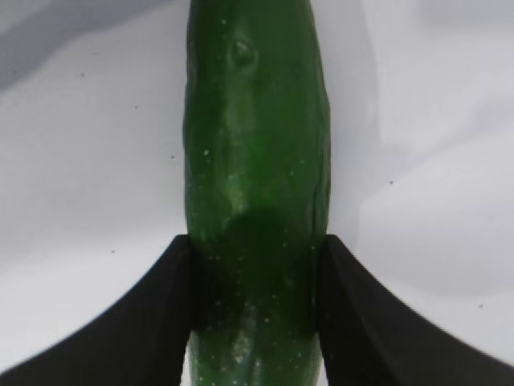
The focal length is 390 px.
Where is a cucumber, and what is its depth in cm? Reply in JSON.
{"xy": [257, 145], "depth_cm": 9.6}
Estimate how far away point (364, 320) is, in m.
0.07
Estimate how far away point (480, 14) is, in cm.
13.2
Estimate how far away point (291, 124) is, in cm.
9.8
